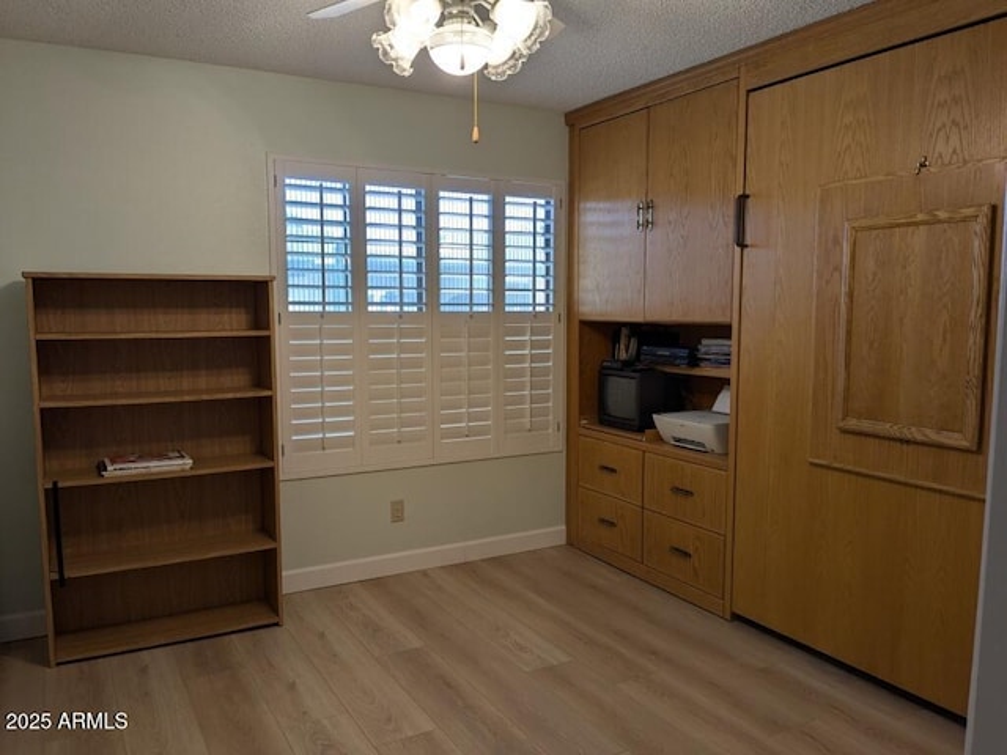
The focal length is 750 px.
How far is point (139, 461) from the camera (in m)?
3.08
